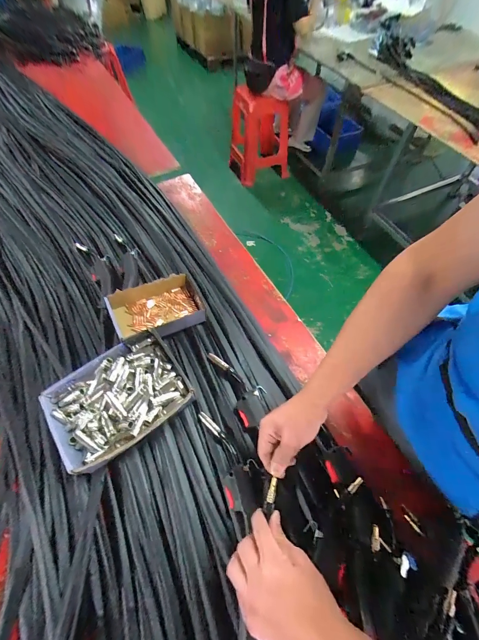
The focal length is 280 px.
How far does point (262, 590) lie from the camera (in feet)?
1.001

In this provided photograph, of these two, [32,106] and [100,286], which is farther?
[32,106]

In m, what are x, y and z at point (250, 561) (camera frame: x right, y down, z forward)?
(0.013, 0.289, 0.333)

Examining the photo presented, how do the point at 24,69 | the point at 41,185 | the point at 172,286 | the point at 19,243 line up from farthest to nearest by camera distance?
the point at 24,69, the point at 41,185, the point at 19,243, the point at 172,286

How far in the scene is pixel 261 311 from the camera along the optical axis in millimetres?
752

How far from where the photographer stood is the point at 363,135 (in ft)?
6.830

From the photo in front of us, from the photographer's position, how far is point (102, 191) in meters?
0.987

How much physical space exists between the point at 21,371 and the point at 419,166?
8.834 feet

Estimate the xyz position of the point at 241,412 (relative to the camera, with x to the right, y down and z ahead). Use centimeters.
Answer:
(0.5, 18.5, 55.8)

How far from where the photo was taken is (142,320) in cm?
66.2

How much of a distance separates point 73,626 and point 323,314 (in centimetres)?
146.9

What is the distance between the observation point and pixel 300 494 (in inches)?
19.53

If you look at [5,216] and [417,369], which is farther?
[5,216]

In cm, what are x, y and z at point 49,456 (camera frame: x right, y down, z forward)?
(-37.5, 26.8, 54.8)

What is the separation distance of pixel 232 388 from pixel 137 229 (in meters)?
0.577

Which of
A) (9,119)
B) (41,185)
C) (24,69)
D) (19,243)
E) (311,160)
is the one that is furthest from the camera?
(311,160)

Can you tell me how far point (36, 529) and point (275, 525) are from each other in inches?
17.56

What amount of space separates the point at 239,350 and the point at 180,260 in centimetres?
33.9

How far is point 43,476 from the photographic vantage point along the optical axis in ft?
1.766

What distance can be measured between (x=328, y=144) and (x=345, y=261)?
4.041 ft

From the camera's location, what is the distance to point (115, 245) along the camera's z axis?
81.8 centimetres

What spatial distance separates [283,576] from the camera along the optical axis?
31.5 centimetres

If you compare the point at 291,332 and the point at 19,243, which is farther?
the point at 19,243
